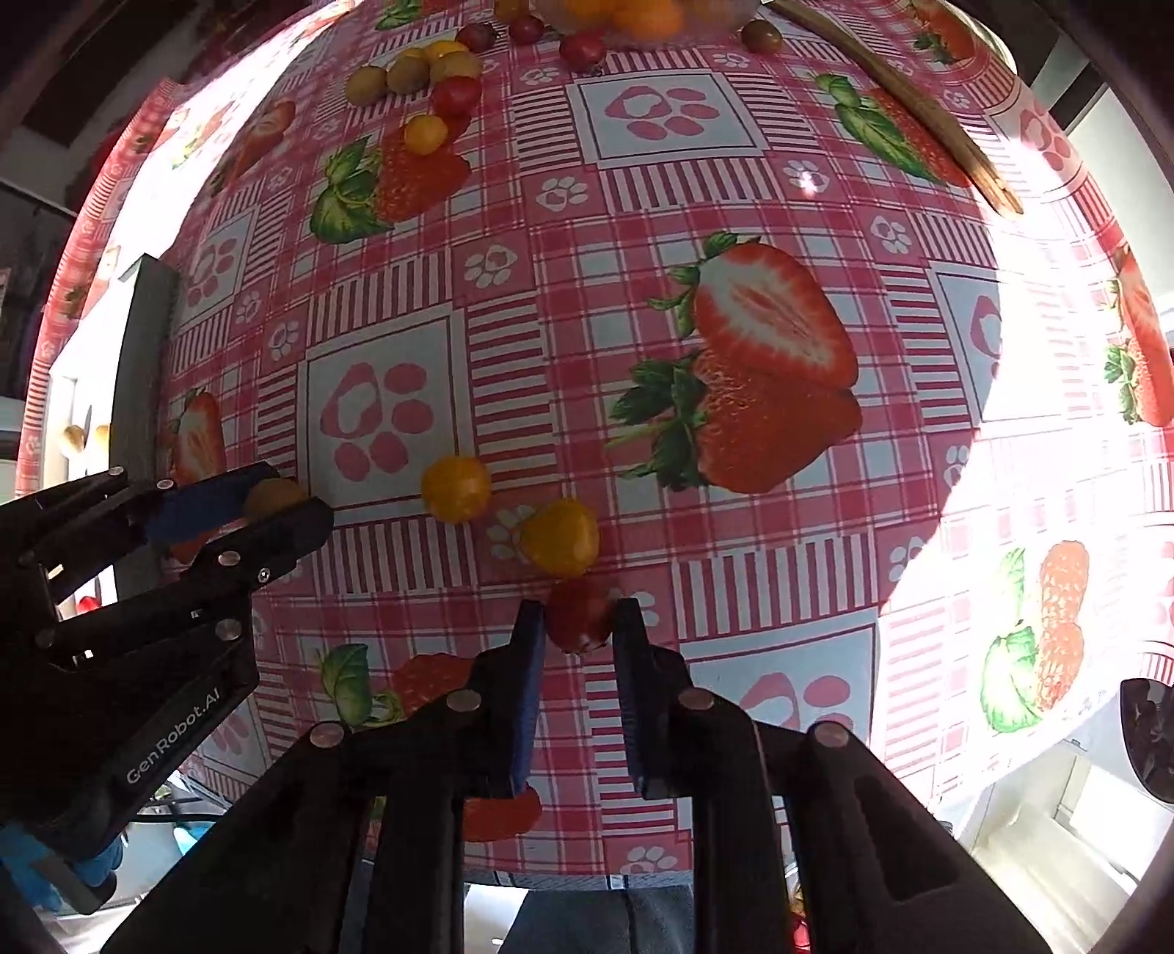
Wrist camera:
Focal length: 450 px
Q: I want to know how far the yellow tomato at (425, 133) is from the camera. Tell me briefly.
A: 14.0 cm.
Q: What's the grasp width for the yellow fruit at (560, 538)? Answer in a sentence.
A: I'd say 2.1 cm.
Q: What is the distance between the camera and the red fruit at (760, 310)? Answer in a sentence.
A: The camera is 12.9 cm from the red fruit at (760, 310).
